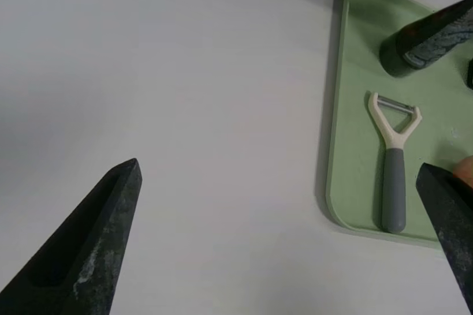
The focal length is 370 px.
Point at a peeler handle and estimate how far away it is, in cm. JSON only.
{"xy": [394, 172], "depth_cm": 36.7}
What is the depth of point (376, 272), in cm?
36.5
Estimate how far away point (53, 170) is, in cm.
26.6
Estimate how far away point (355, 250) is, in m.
0.360
